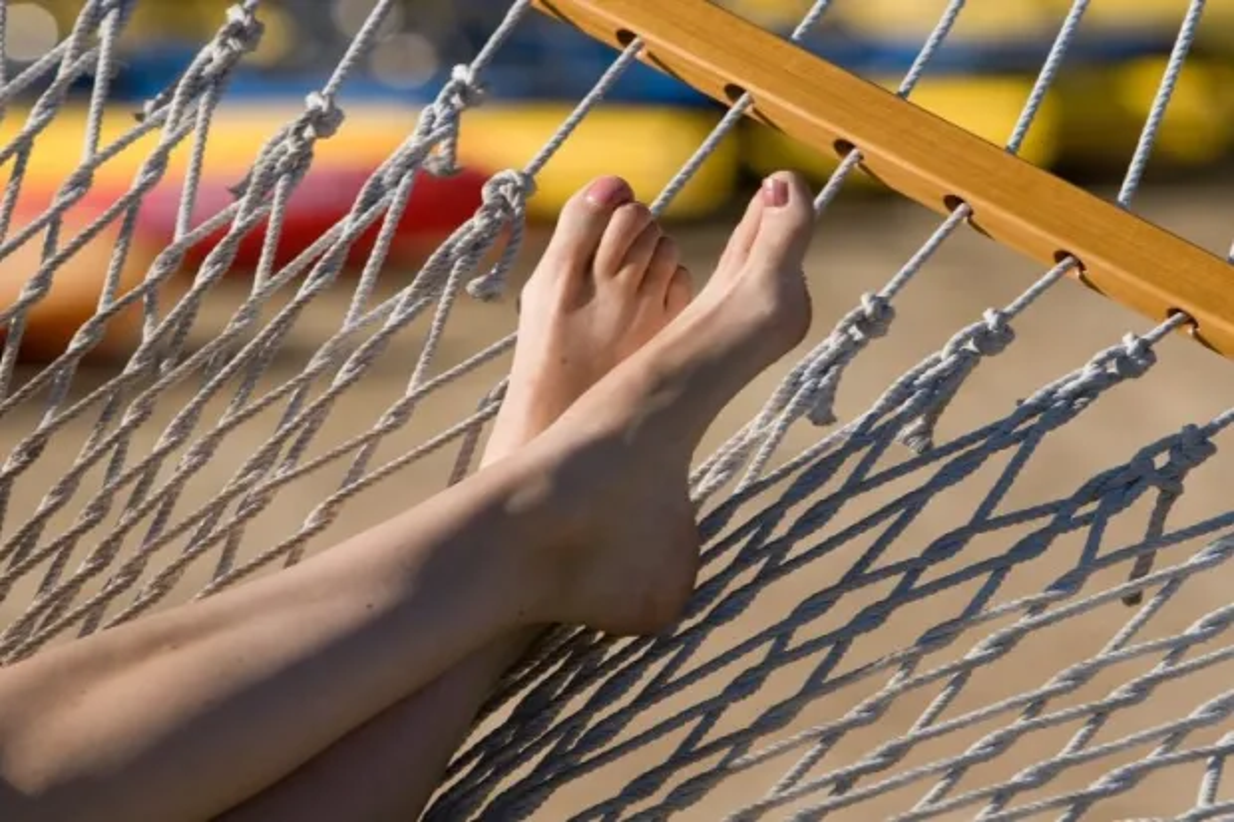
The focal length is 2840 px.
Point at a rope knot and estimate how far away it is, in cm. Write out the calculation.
Pixel: (496, 221)
Edges: (484, 299), (512, 170)
Size in pixels = sqrt((512 - 484)^2 + (299 - 170)^2) = 132 px
Actual size: about 6.5 cm
Distance from the camera = focal length * actual size / size in pixels = 2840 * 6.5 / 132 = 139.8 cm
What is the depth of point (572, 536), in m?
1.260
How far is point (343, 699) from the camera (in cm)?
118.6
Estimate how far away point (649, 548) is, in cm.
127.2
